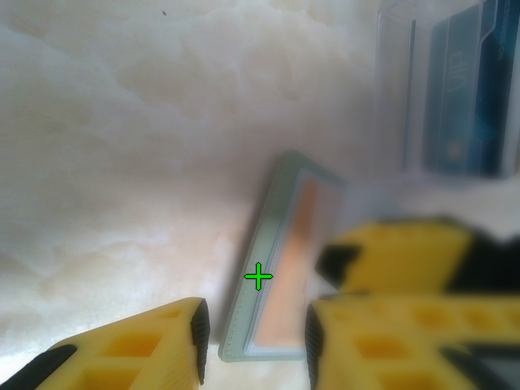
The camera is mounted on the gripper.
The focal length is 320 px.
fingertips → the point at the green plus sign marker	6.2 cm
